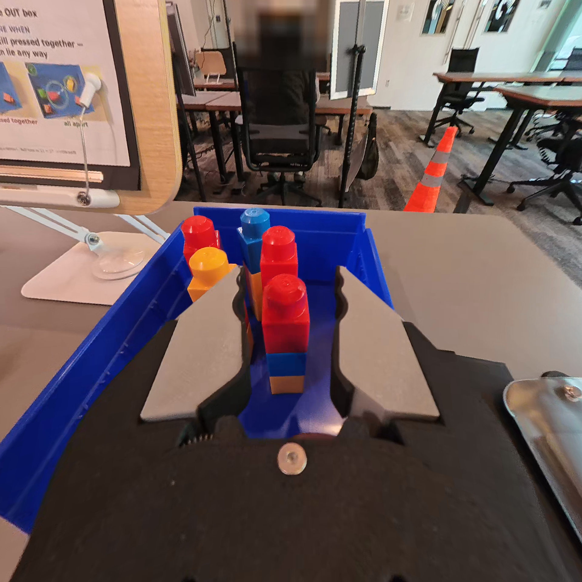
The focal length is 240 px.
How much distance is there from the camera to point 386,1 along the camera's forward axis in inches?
36.97

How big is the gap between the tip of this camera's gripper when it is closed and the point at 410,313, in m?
0.227

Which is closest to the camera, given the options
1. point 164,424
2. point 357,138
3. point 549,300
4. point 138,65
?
point 164,424

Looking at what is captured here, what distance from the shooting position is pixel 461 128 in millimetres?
4087

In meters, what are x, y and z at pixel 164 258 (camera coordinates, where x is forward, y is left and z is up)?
(0.241, 0.125, 0.032)

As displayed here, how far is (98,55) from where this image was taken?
0.612 ft

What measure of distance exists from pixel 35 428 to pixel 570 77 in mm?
4503

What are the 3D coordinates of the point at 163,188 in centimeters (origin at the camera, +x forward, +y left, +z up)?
(22.0, 11.5, 9.2)

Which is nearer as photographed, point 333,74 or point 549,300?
point 549,300

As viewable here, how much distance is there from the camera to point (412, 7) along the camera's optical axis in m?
4.407

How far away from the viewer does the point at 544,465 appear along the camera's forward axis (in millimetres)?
191

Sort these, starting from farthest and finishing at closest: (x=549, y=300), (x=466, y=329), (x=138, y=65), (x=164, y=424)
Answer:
(x=549, y=300)
(x=466, y=329)
(x=138, y=65)
(x=164, y=424)

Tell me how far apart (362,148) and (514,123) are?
125.1 centimetres

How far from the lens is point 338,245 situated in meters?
0.317

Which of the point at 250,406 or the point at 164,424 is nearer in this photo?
the point at 164,424

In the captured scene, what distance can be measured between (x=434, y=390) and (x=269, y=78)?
1.860m

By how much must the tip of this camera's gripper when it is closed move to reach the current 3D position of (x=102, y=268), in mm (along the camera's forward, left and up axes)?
(211, 281, 19)

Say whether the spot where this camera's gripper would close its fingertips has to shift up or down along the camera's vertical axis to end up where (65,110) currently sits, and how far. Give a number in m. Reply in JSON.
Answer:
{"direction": "up", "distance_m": 0.136}

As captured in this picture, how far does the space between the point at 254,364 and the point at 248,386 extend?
0.193 meters

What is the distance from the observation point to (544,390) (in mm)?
226

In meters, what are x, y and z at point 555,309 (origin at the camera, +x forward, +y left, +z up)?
(0.318, -0.345, -0.024)

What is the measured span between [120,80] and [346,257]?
27.6 cm

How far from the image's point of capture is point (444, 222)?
47.5 cm

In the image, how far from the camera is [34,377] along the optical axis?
254 millimetres

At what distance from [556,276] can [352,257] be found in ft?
1.059

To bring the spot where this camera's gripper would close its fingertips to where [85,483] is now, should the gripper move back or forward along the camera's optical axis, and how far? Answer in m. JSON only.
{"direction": "back", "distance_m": 0.103}

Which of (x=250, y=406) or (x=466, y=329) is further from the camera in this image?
(x=466, y=329)
